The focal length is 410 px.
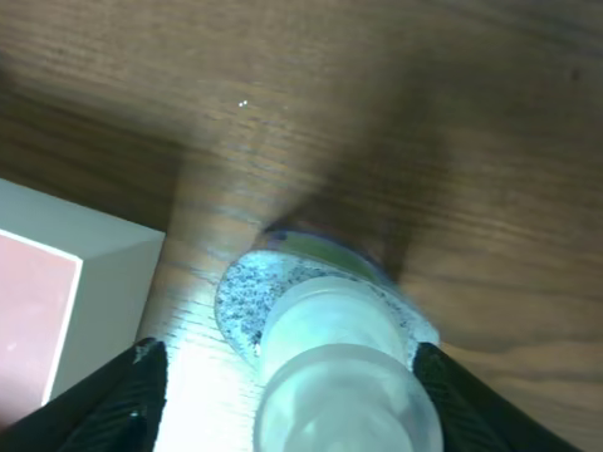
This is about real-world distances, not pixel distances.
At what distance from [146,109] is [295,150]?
8.9 cm

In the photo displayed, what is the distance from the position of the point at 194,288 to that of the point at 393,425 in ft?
0.61

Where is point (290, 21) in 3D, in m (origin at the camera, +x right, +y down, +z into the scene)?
(-0.006, -0.114, 0.225)

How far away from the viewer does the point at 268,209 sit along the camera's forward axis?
9.21 inches

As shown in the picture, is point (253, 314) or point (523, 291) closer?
point (253, 314)

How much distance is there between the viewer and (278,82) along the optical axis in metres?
0.23

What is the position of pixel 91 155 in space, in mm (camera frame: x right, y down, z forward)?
(-123, -41, 232)

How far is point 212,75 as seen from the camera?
22.8 cm

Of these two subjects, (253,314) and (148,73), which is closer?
(253,314)

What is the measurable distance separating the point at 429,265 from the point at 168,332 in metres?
0.16

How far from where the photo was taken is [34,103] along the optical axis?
229 millimetres

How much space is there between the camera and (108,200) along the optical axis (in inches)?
9.22

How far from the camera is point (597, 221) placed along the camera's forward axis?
0.23m

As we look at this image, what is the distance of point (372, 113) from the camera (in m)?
0.23

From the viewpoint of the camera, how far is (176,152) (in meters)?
0.23

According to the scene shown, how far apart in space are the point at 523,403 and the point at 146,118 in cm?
27.4
